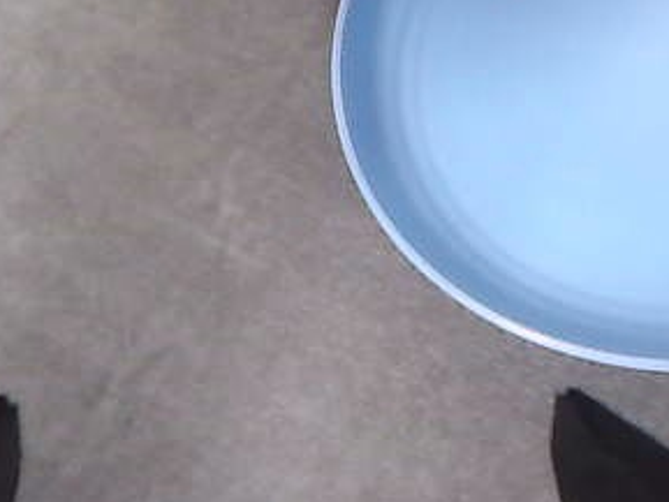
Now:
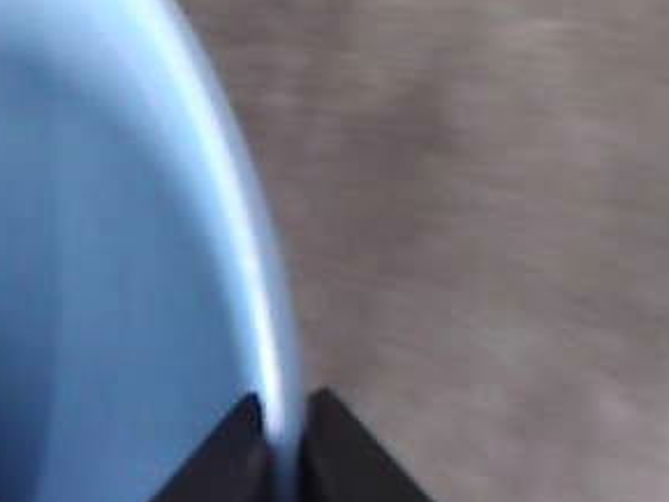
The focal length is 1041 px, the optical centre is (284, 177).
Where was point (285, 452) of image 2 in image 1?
on the gripper
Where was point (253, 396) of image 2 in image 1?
on the gripper
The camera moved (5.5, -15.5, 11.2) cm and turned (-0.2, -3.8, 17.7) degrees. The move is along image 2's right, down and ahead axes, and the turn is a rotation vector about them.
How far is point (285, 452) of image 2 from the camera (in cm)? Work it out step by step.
Same point in image 1: it moves with the camera, so can't triangulate
Depth by eye ≈ 11.1 cm
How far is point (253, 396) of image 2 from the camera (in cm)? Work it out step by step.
Same point in image 1: it moves with the camera, so can't triangulate
Depth by eye ≈ 11.8 cm
